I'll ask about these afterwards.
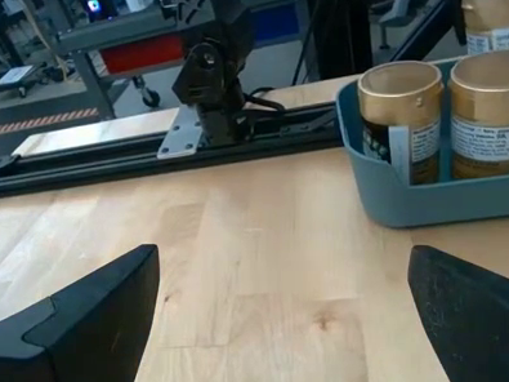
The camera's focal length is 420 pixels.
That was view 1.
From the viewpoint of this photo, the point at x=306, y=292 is thirty-two centimetres away.
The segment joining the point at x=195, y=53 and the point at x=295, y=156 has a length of sixteen centimetres.
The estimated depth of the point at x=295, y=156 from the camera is forty-seven centimetres.
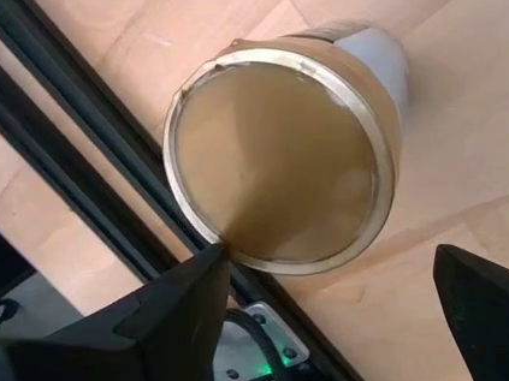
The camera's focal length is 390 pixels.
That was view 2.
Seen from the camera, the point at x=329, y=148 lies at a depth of nine centimetres.
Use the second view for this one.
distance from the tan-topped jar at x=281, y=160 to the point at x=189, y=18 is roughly fourteen centimetres
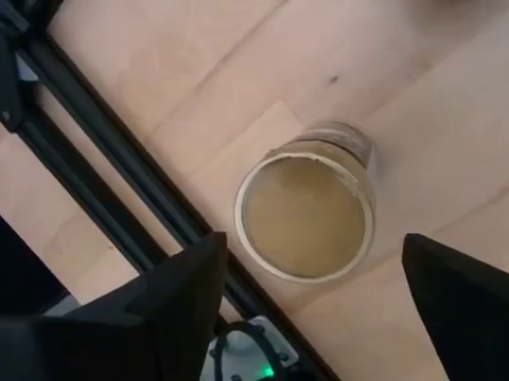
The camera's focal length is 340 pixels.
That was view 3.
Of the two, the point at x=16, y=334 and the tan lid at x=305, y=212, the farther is the tan lid at x=305, y=212.
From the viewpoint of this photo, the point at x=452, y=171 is twenty-one centimetres away.
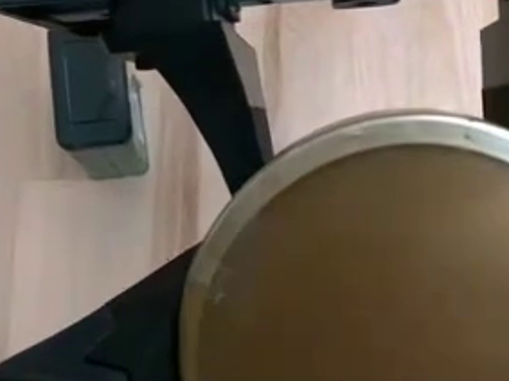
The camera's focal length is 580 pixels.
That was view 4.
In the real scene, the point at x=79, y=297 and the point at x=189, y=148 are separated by ten centimetres, point to point.
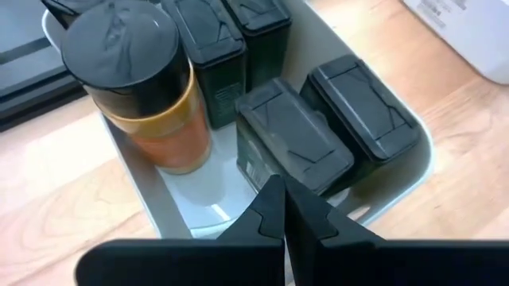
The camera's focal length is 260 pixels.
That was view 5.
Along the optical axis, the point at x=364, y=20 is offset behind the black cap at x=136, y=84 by seventeen centimetres.
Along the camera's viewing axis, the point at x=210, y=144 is nineteen centimetres out.
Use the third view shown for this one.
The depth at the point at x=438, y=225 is twenty-three centimetres.
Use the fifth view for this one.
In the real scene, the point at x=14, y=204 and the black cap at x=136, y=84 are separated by seventeen centimetres, point to point.
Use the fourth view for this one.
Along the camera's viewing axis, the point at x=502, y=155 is seven centimetres out.
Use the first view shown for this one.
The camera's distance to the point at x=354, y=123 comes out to thirty-seven centimetres.
